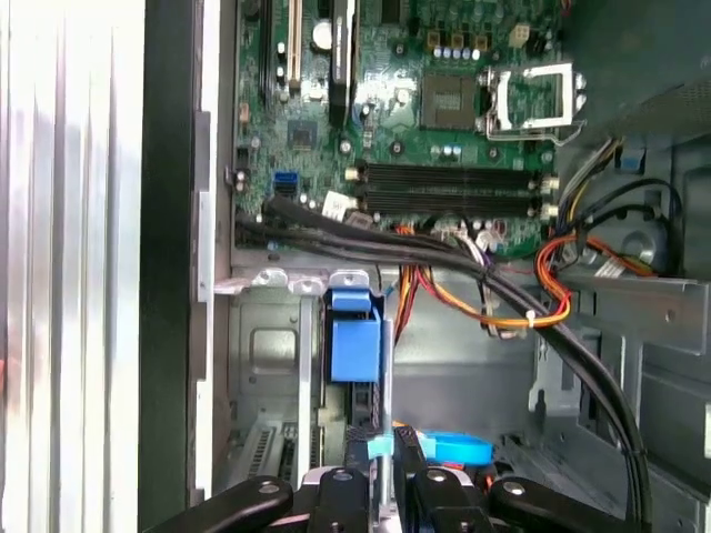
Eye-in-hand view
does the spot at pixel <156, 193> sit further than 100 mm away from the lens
yes

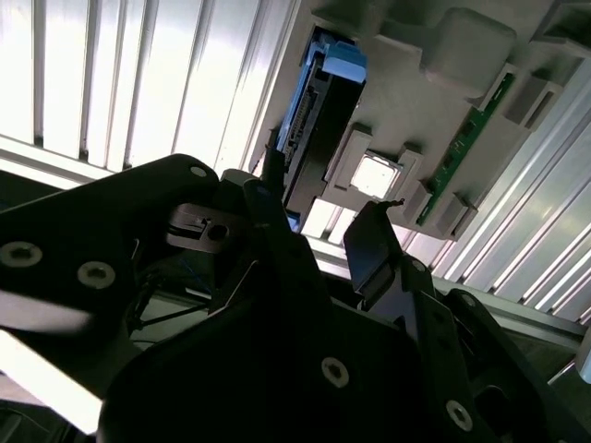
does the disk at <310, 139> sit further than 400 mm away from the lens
no

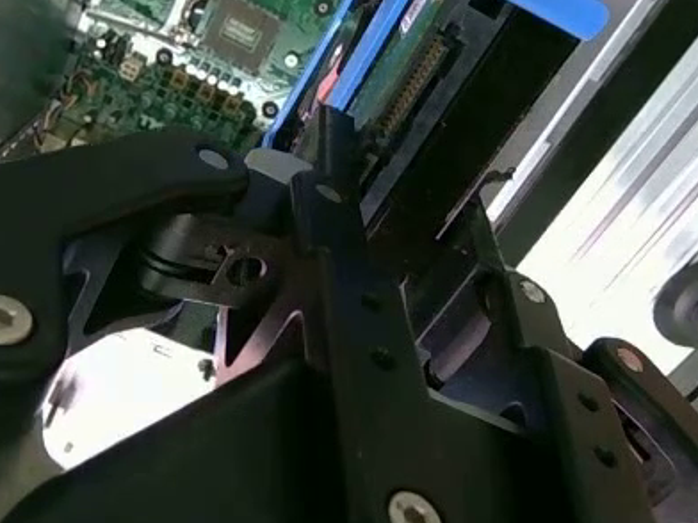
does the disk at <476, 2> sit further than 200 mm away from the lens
no

